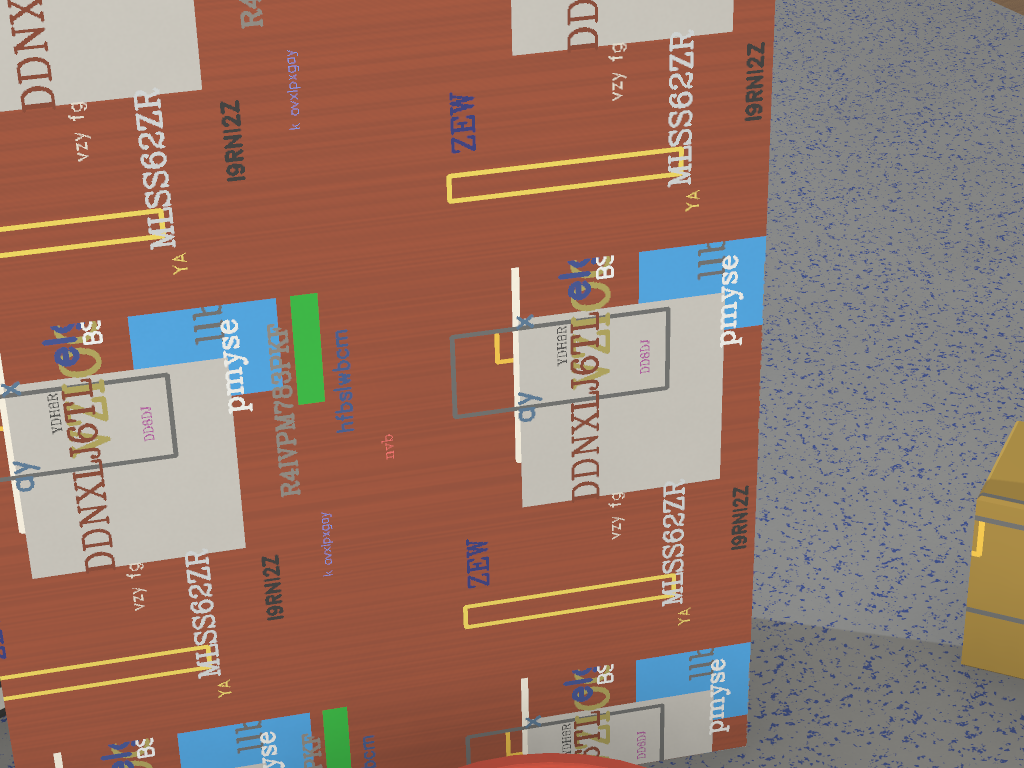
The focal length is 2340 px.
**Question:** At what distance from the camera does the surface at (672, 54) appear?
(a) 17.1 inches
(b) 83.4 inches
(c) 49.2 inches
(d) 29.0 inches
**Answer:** a

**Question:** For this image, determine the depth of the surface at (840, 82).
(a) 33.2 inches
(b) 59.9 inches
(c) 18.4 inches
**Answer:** a

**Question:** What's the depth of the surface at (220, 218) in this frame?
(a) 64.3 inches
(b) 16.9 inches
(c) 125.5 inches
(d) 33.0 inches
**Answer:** b

